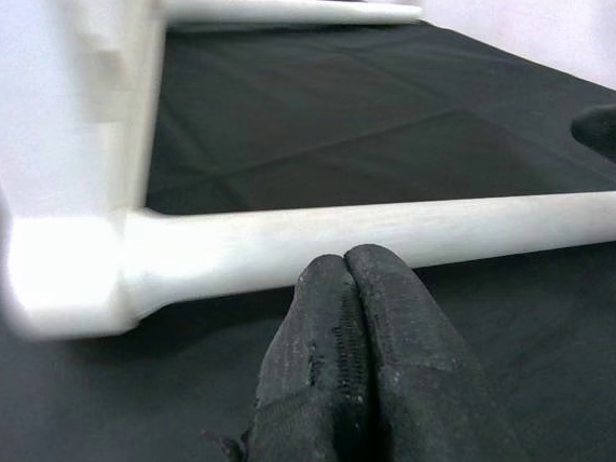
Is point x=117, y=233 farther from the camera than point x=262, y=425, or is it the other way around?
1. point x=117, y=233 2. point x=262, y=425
1
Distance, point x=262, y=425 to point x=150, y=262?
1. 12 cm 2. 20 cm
1
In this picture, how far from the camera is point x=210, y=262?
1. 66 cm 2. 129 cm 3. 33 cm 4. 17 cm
4
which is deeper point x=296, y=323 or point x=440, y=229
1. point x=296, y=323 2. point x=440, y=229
2
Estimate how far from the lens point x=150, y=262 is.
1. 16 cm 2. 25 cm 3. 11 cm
1
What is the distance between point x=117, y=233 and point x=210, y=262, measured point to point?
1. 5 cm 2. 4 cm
2
